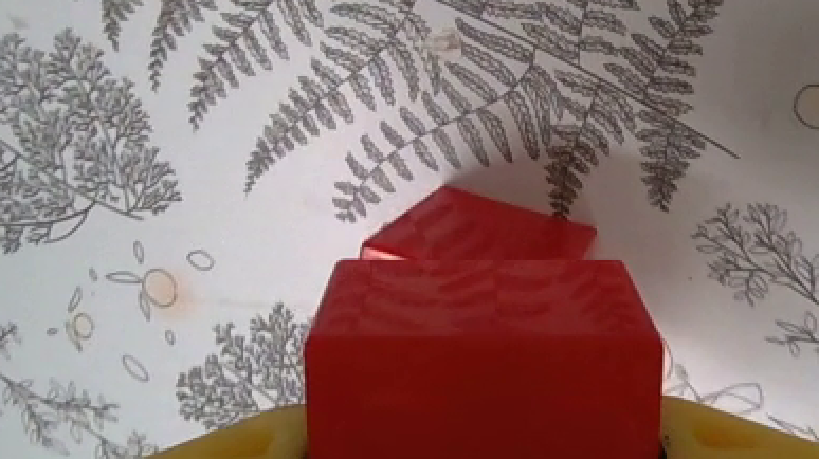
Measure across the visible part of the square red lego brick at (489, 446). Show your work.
Actual size ≈ 3.2 cm
Edge pixels: (310, 446), (659, 446)
Apparent size = 659 − 310 = 349 px
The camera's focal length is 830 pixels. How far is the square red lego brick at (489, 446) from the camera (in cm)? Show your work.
Distance from the camera = focal length × actual size / apparent size = 830 × 3.2 / 349 = 7.6 cm
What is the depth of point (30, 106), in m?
0.190
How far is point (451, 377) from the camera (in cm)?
7.5
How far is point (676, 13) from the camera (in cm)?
14.5
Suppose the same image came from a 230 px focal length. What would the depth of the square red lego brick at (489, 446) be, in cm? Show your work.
Distance from the camera = focal length × actual size / apparent size = 230 × 3.2 / 349 = 2.1 cm
